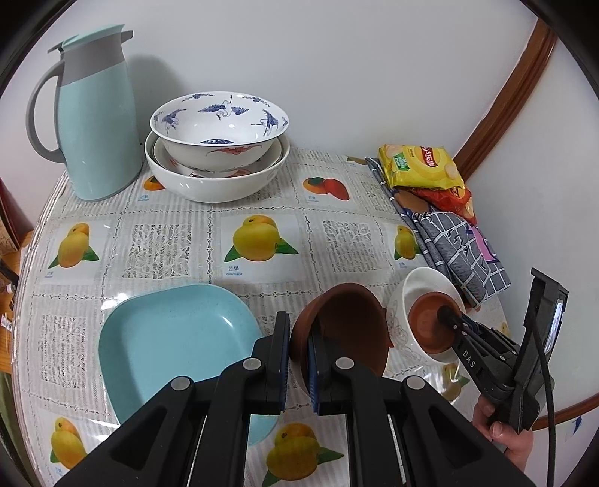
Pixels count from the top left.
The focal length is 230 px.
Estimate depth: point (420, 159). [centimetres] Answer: Estimated at 38.5 cm.
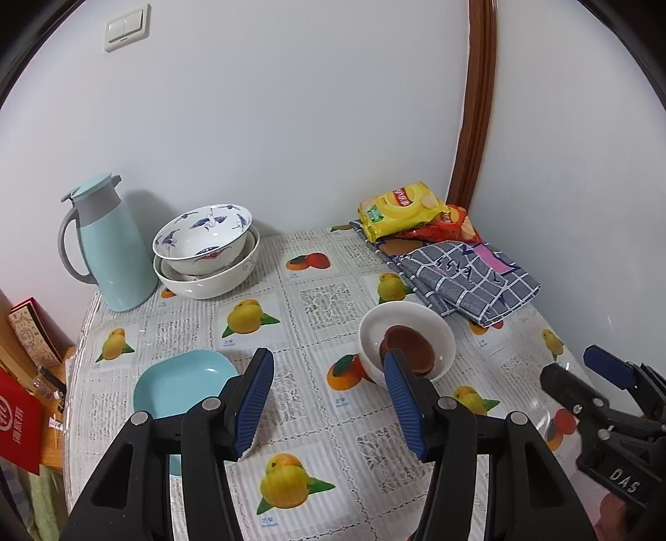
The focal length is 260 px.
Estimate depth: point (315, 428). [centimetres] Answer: Estimated at 26.0 cm.
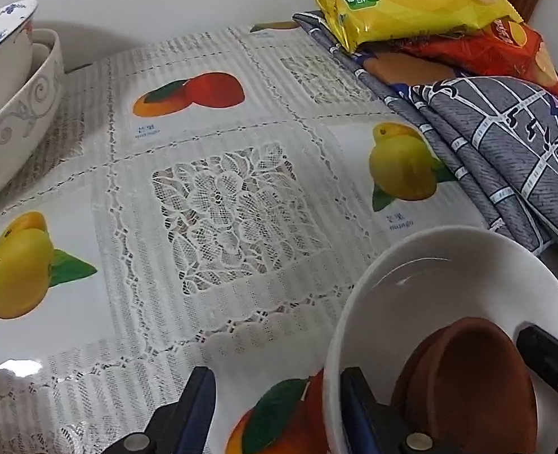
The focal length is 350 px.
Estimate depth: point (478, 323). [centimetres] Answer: Estimated at 11.0 cm.
